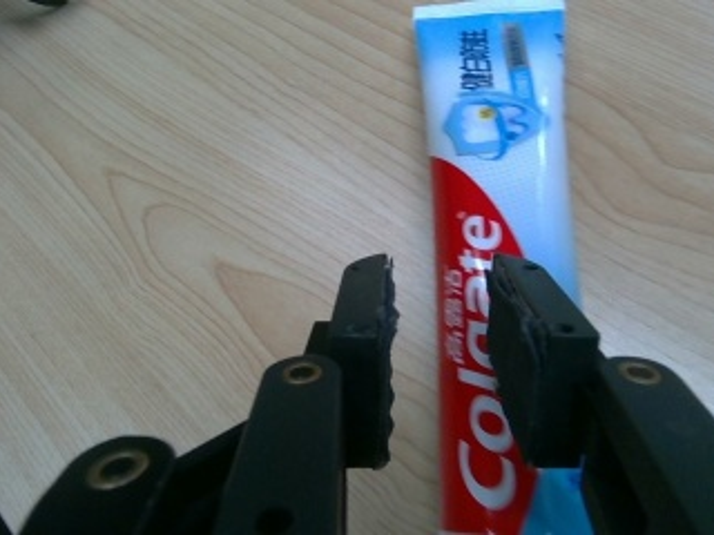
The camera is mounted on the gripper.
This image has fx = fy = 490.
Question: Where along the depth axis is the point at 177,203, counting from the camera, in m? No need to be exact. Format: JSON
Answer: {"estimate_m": 0.20}

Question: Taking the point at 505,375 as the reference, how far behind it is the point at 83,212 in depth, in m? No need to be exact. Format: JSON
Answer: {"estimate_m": 0.12}

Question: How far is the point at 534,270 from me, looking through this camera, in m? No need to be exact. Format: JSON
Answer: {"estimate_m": 0.09}

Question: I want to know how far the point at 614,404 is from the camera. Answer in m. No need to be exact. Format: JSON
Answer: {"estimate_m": 0.06}

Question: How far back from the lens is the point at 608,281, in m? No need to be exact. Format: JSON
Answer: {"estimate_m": 0.15}

